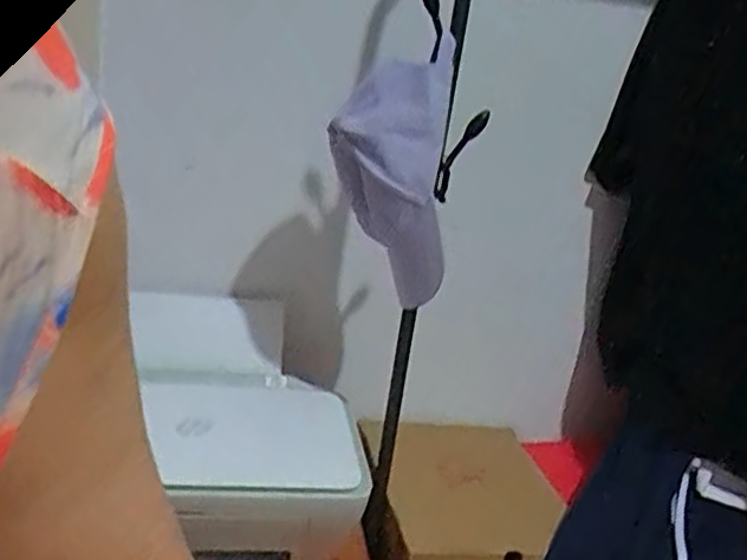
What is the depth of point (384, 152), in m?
0.870
